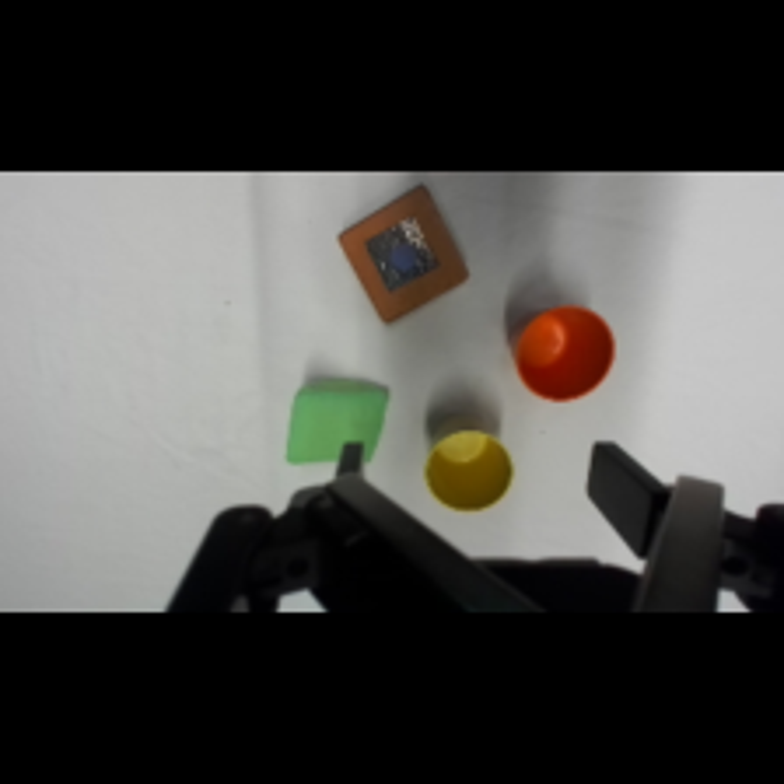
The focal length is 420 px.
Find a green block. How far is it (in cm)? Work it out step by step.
Pixel: (323, 414)
Opposite edges: (292, 423), (383, 423)
Size in the image = 383 - 292 = 91 px
Actual size ≈ 9.3 cm
Depth = focal length * actual size / size in the image = 420 * 9.3 / 91 = 42.9 cm
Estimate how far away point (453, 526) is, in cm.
49.4
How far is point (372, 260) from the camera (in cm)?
38.3
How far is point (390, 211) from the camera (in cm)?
37.0
